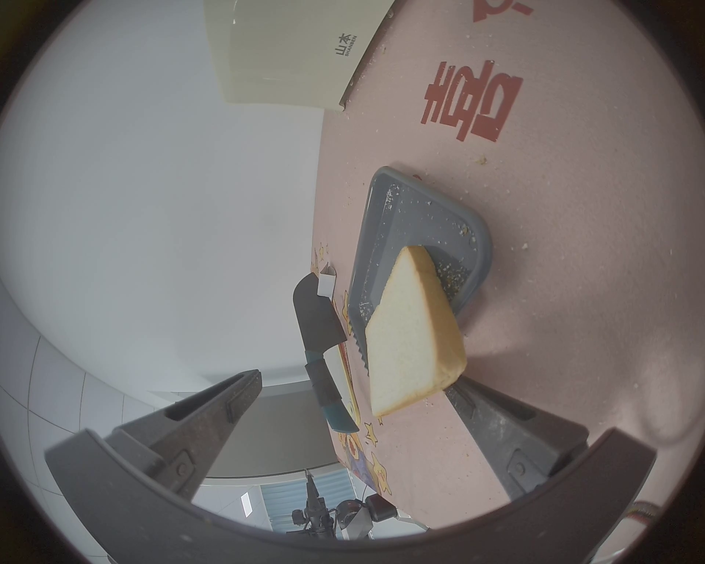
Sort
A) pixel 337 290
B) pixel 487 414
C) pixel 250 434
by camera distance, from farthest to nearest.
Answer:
pixel 250 434 > pixel 337 290 > pixel 487 414

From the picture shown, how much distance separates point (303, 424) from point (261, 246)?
1.014 meters

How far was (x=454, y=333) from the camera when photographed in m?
0.063

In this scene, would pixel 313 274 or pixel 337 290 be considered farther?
pixel 313 274

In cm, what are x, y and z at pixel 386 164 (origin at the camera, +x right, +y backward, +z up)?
(2.7, -13.3, 9.1)

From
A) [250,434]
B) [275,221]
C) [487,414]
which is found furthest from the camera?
[250,434]

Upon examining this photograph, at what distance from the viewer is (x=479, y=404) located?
61mm

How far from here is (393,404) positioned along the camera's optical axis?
8.8cm

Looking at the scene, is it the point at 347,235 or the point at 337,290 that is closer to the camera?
the point at 347,235

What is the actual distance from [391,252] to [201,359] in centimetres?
125.2

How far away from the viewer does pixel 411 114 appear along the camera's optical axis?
0.096 m

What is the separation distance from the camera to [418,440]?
11.9 centimetres

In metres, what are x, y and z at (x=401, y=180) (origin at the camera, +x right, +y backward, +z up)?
(0.028, -0.099, 0.057)

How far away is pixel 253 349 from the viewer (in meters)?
0.919

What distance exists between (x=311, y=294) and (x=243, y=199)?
292 mm

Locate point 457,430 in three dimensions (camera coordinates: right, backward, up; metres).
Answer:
(0.061, -0.084, -0.087)

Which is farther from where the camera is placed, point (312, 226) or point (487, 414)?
point (312, 226)

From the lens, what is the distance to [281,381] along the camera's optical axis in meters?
1.416

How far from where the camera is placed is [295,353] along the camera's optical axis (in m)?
1.073

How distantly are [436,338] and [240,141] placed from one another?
46.7 centimetres

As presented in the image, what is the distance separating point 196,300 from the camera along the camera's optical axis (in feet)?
1.868

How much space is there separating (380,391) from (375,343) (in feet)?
0.113

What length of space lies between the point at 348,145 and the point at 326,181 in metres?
0.128
